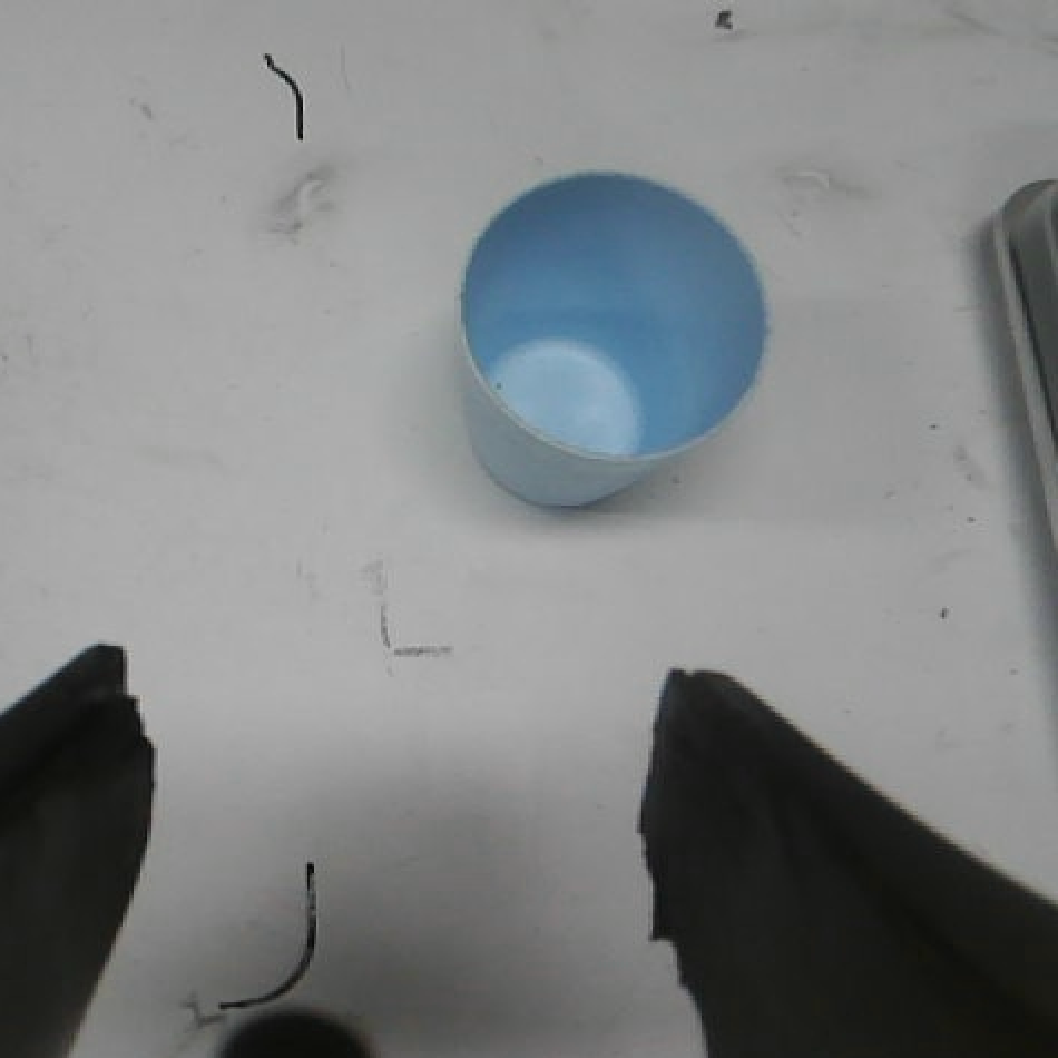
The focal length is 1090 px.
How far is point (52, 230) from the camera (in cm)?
35.0
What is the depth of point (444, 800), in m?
0.31
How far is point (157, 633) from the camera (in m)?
0.32
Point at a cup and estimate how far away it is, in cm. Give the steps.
Location: (609, 306)
Endpoints: (463, 344), (764, 331)
Apparent size = sqrt((764 - 463)^2 + (344 - 331)^2) = 301 px
Real size ≈ 8.6 cm
Depth = focal length * real size / apparent size = 1090 * 8.6 / 301 = 31.1 cm
